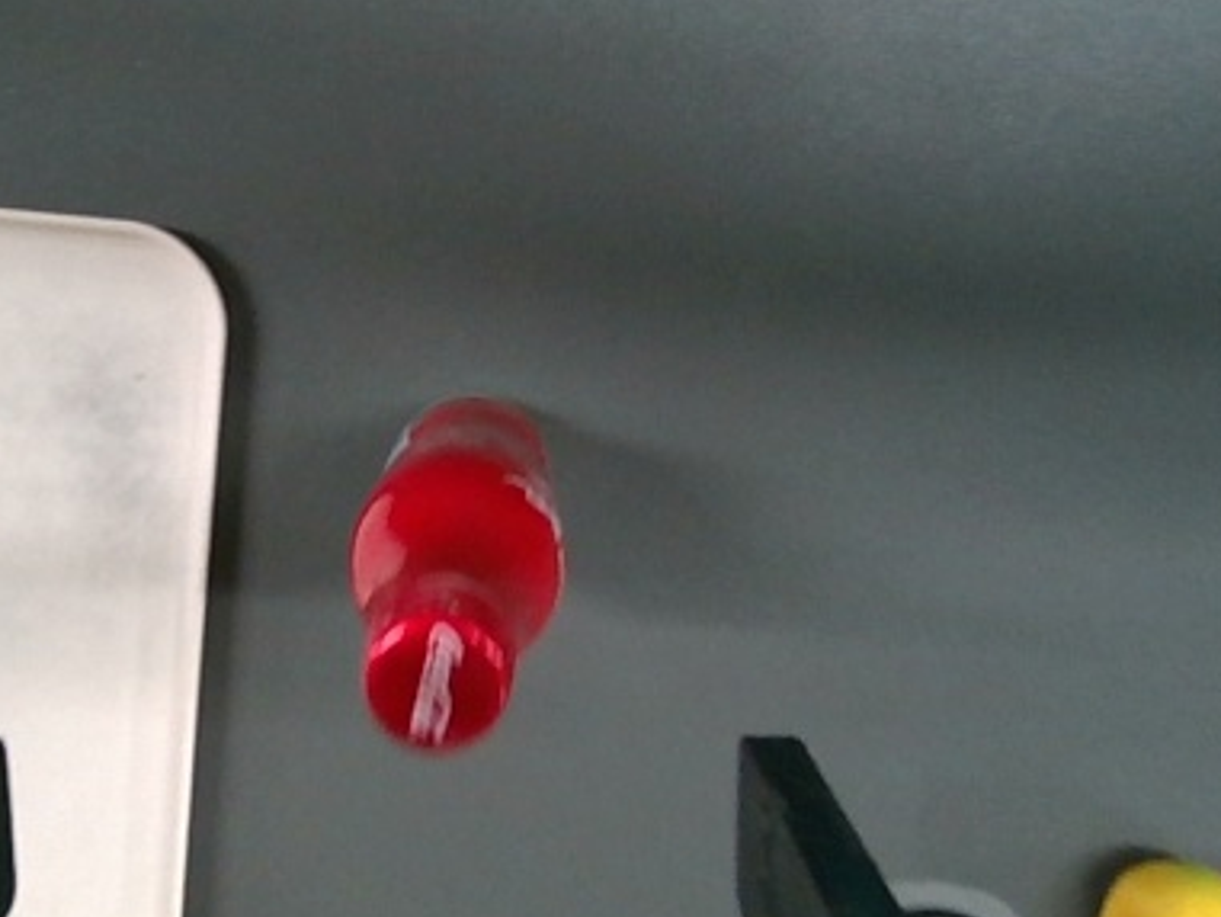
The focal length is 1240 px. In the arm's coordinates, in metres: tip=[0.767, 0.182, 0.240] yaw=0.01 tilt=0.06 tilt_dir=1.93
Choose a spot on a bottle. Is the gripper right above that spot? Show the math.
Bottle: at (456, 543)
Going straight down, the gripper lands at: (397, 589)
Offset right in the picture ≈ 0.011 m
Offset up in the picture ≈ 0.003 m
Picture right, in the arm's axes = (cos(yaw), sin(yaw)) = (cos(0.01), sin(0.01)) = (1.000, 0.010)
Picture up, in the arm's axes = (-sin(yaw), cos(yaw)) = (-0.010, 1.000)
Move = offset right · picture right + offset up · picture up = 0.011 · (1.000, 0.010) + 0.003 · (-0.010, 1.000) = (0.011, 0.003) m
Target = tip + move = (0.767, 0.182) + (0.011, 0.003) = (0.778, 0.185) m
Length of the move = √(0.011² + 0.003²) = 0.011 m
Lined up (within 0.02 m)? 0.011 < 0.02, so yes
